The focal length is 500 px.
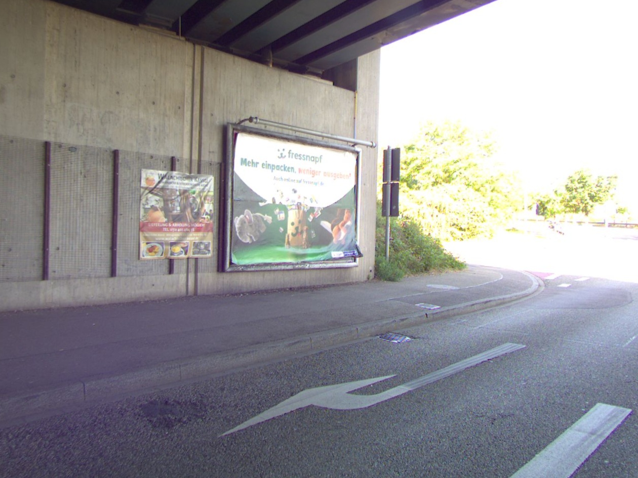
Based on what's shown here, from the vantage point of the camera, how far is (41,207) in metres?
7.09

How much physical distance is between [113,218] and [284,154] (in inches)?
152

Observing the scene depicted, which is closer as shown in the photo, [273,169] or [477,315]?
[477,315]

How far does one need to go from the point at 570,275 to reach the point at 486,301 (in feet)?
28.6

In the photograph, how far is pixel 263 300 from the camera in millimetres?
8854

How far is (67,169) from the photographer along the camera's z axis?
7320 mm

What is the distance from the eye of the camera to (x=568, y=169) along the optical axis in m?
65.4

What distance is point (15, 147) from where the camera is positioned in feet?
22.3

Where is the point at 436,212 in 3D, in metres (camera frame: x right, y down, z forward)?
(11.31, -2.52, 50.20)

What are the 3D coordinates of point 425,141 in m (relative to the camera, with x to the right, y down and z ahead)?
(12.72, -11.28, 61.86)

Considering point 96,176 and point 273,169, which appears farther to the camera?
point 273,169

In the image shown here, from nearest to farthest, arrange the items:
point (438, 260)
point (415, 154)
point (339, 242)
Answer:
point (339, 242) < point (438, 260) < point (415, 154)

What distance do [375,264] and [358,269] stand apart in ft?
2.30

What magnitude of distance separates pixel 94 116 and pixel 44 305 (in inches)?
114

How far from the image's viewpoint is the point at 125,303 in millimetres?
7934

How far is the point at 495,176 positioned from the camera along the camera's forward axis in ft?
184

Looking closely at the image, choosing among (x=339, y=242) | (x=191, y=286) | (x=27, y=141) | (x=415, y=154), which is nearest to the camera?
(x=27, y=141)

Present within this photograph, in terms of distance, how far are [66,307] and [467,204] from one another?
47.3 m

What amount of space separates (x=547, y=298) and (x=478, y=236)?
133 feet

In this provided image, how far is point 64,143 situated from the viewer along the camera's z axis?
7.27 m

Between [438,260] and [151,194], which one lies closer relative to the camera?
[151,194]

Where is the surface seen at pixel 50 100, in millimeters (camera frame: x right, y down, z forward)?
(-4018, -1990, 7123)

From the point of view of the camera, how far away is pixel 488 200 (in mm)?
52349
